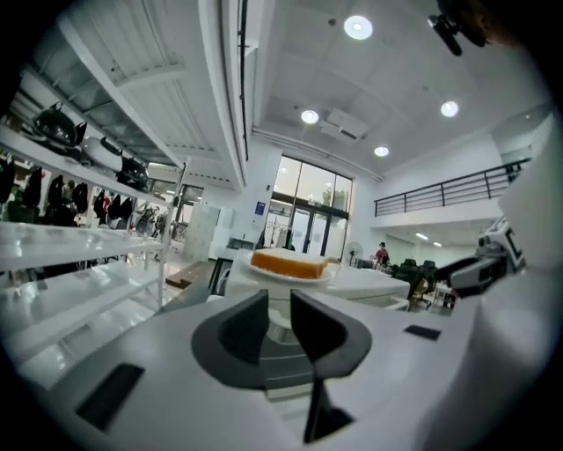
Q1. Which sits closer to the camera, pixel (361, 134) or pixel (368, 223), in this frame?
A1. pixel (361, 134)

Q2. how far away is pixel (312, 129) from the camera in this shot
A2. 4.34 m

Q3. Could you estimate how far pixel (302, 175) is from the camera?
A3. 5.16 m

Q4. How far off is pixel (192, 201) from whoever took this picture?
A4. 4.23 m

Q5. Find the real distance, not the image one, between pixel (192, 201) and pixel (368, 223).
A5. 7.31 m

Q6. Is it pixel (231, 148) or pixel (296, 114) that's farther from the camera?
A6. pixel (296, 114)

